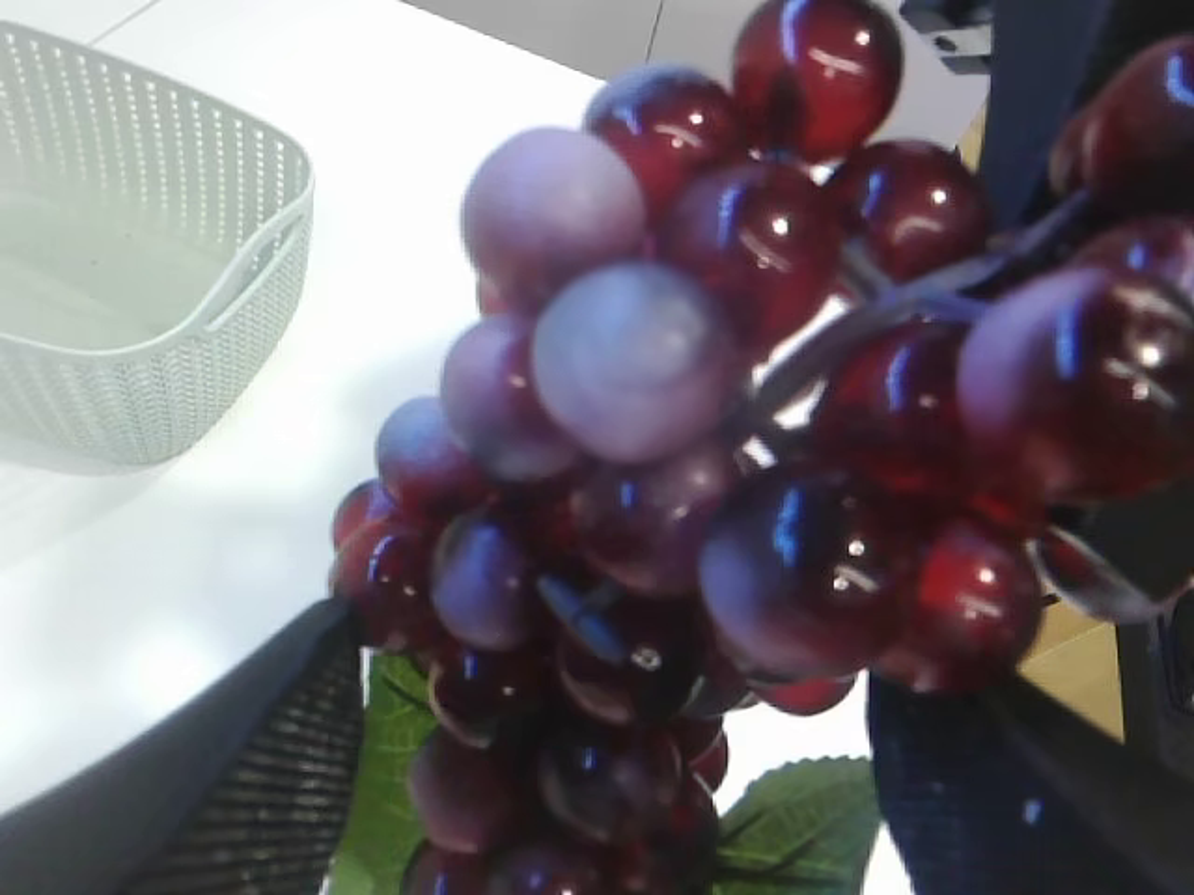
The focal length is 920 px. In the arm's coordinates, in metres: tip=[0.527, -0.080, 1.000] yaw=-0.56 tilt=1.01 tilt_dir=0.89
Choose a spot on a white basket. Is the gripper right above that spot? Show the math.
White basket: pixel (155, 206)
Going straight down, the gripper lands at: (615, 659)
Gap right in the picture ~ -0.183 m
Gap up in the picture ~ 0.308 m
Picture right, in the arm's axes = (cos(yaw), sin(yaw)) = (cos(-0.56), sin(-0.56)) = (0.847, -0.531)
Picture up, in the arm's axes = (-sin(yaw), cos(yaw)) = (0.531, 0.847)
Move = gap right * picture right + gap up * picture up = -0.183 * (0.847, -0.531) + 0.308 * (0.531, 0.847) = (0.009, 0.358) m
New position = tip + move = (0.527, -0.080) + (0.009, 0.358) = (0.536, 0.278) m
Length of the move = sqrt(0.009**2 + 0.358**2) = 0.358 m
Lined up (within 0.02 m)? 0.358 >= 0.02, so no
